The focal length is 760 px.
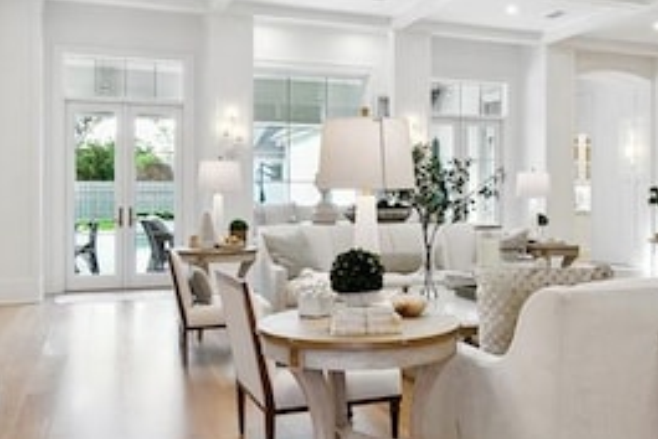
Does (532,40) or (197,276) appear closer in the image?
(197,276)

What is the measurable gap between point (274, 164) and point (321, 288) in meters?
7.02

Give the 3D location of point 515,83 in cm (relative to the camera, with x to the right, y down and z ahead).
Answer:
(269, -198, 1062)

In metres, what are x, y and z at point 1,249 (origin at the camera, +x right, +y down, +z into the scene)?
(-3.35, 0.28, 8.20)

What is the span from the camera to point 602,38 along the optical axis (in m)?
10.0

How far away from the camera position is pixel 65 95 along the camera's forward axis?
8.92 metres

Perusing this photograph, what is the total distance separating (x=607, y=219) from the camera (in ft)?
37.4

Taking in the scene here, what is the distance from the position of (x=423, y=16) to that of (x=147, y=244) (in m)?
4.23

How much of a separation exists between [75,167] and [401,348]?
284 inches

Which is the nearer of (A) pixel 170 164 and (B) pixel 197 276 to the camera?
(B) pixel 197 276

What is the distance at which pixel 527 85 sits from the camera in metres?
10.5

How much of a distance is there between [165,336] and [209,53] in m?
3.75

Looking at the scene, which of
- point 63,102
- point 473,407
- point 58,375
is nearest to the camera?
point 473,407

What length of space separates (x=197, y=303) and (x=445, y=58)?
615 centimetres

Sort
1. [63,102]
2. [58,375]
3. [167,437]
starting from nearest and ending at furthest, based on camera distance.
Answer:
[167,437] → [58,375] → [63,102]

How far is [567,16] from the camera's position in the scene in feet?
29.8

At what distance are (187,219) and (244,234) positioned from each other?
2.14 meters

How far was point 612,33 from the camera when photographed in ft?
32.0

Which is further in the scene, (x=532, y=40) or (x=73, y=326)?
(x=532, y=40)

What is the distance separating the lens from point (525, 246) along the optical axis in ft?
23.5

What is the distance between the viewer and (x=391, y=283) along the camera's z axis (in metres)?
5.71

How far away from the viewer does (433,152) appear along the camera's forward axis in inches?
380

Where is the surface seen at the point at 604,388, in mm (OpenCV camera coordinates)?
(897, 542, 2432)
